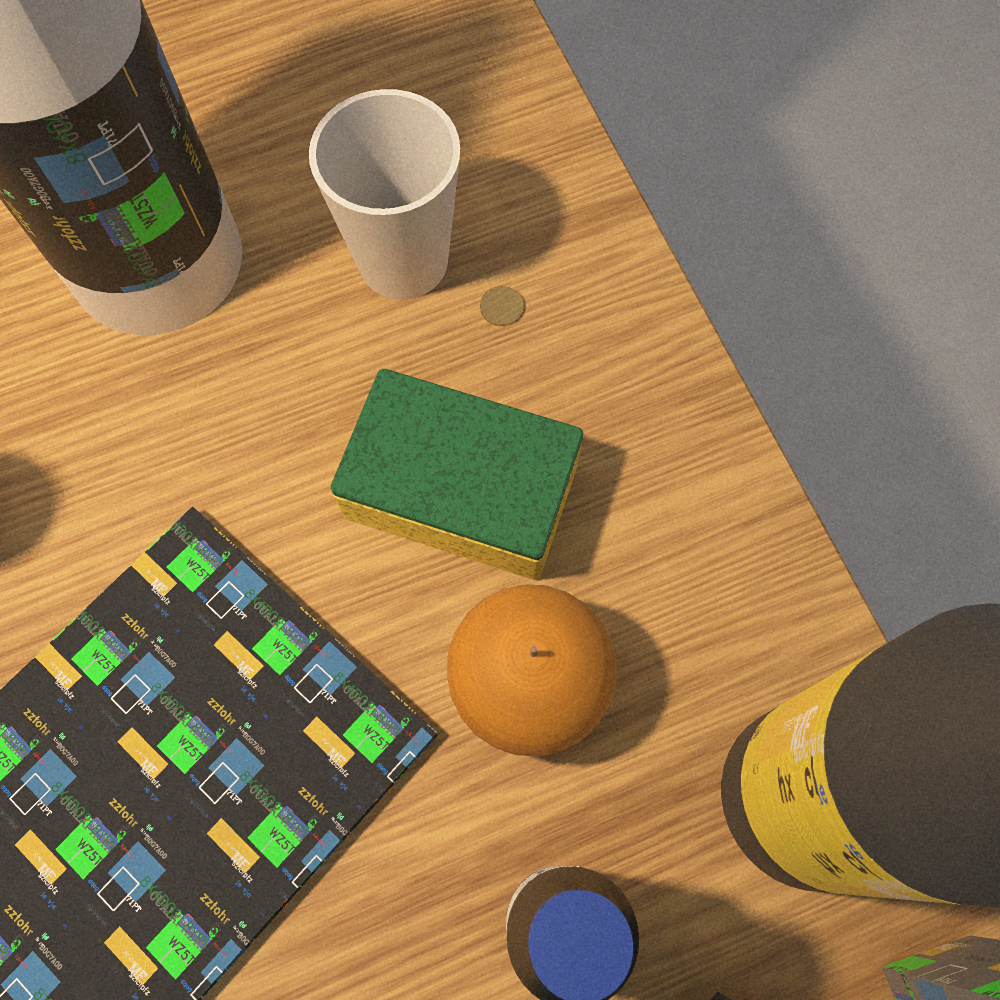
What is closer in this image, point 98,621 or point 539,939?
point 539,939

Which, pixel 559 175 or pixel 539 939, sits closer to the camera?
pixel 539 939

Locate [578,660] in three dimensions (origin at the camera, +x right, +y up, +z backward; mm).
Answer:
(30, -62, -395)

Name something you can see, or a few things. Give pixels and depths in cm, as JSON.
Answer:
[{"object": "sponge", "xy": [458, 472], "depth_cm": 44.4}, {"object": "cup", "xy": [386, 172], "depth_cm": 49.5}]

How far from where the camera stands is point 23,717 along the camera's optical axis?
17.30 inches

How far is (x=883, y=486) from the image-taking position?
4.067 feet

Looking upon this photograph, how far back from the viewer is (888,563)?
1.208 m

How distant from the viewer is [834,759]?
286 mm

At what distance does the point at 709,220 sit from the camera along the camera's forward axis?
136.6 centimetres

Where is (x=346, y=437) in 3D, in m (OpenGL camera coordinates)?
(-0.073, 0.030, -0.492)

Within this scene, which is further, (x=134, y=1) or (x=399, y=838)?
(x=399, y=838)

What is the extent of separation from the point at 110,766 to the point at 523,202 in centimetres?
33.6

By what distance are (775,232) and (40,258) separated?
105.1 centimetres

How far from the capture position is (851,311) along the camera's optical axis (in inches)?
51.94

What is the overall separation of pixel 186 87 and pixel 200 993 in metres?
0.450

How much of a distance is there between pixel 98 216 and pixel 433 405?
0.157m

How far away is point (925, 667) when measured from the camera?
0.254 meters

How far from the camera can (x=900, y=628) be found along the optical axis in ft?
3.877
